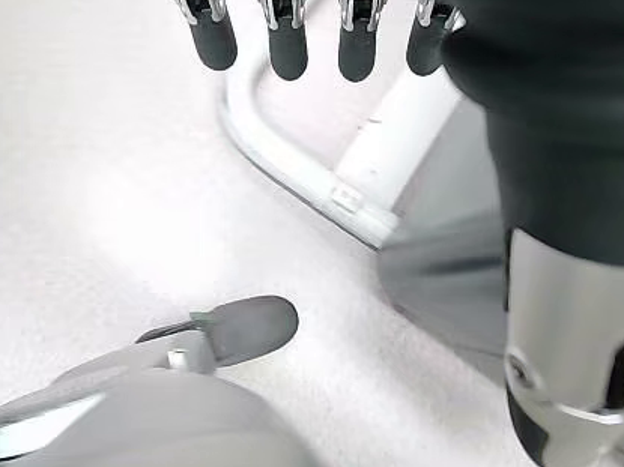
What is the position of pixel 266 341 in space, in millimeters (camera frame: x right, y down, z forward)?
(-48, 117, 520)

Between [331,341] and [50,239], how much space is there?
1.082 ft

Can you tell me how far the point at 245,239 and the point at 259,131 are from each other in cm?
12.8

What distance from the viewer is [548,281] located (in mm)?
80

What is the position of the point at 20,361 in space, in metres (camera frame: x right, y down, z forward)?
(-0.299, 0.131, 0.516)

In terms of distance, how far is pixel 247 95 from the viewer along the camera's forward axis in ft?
1.823

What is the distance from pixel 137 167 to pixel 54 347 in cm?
21.0

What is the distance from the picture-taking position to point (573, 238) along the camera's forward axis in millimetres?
71

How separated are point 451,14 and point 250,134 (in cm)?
40.9

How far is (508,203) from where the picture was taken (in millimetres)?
78

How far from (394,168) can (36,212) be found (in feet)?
1.342

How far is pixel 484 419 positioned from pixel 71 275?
50.1cm

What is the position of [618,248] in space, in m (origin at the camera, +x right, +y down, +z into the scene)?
(0.046, 0.002, 0.068)

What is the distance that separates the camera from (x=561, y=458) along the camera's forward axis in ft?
0.386

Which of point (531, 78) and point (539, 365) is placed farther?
point (539, 365)

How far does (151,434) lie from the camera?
0.209 metres

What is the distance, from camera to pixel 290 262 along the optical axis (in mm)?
560

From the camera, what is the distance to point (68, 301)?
0.528m

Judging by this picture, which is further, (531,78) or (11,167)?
(11,167)

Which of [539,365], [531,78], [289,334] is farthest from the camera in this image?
[289,334]

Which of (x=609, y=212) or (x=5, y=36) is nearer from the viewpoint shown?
(x=609, y=212)

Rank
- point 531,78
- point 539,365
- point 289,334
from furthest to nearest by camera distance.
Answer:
point 289,334
point 539,365
point 531,78

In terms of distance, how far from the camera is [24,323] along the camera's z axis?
52.1 cm
